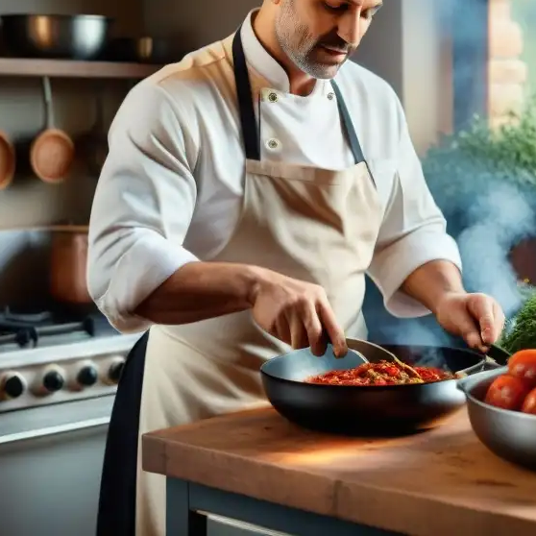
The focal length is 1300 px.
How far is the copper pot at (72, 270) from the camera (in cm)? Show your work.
Opposite edges: (67, 225), (70, 303)
Real size ≈ 23.7 cm
Size in pixels = √((70 - 67)² + (303 - 225)²) = 78 px
Distance = focal length · real size / size in pixels = 1300 · 23.7 / 78 = 395.0 cm
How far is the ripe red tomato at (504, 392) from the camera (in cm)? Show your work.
Opposite edges: (489, 385), (523, 401)
Real size ≈ 5.5 cm
Size in pixels = √((523 - 489)² + (401 - 385)²) = 38 px
Distance = focal length · real size / size in pixels = 1300 · 5.5 / 38 = 188.2 cm
